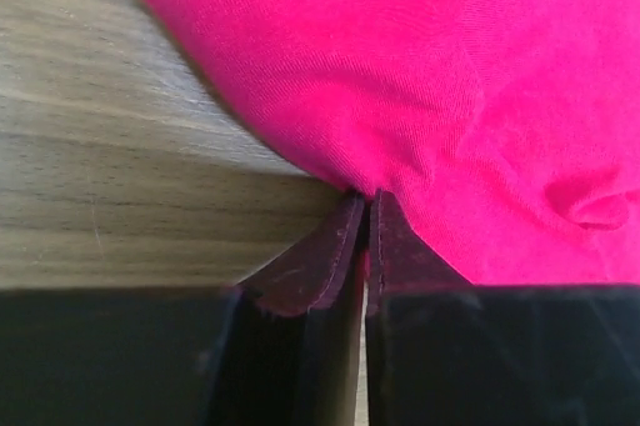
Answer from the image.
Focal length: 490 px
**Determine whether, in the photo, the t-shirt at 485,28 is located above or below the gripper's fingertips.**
above

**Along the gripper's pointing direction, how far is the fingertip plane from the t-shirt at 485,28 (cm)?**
3.7

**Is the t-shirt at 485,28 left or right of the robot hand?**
right

